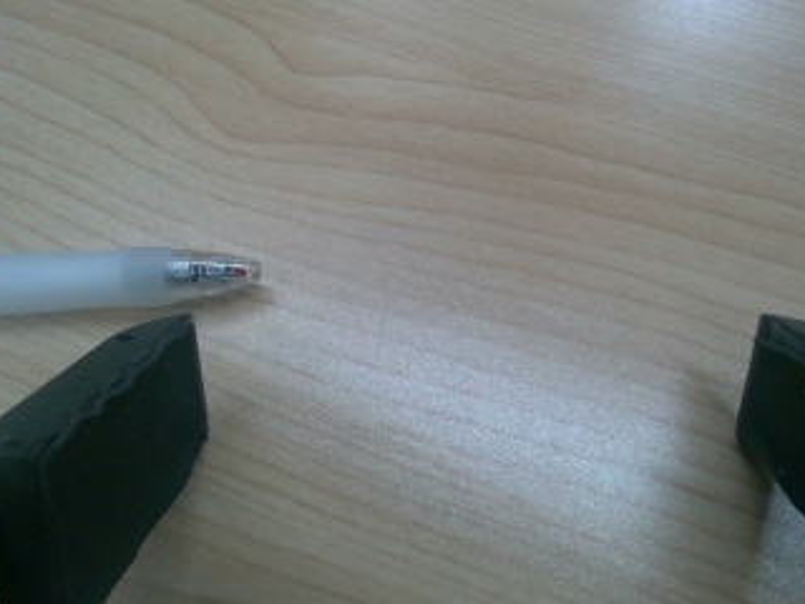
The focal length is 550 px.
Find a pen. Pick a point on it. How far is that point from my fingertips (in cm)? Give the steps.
Where the fingertips would meet: pixel (464, 333), depth ≈ 11.2 cm
Pen: pixel (8, 283), depth ≈ 9.9 cm
Forward = object depth - fingertip depth = 9.9 - 11.2 = -1.3 cm
Right of the fingertips ≈ -8.4 cm
Down from the fingertips ≈ -1.0 cm
Straight-line distance = √(forward² + right² + down²) = √((-1.3)² + (-8.4)² + (-1.0)²) = 8.6 cm
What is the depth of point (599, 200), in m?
0.119
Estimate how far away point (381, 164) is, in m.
0.123
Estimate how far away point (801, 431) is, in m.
0.074
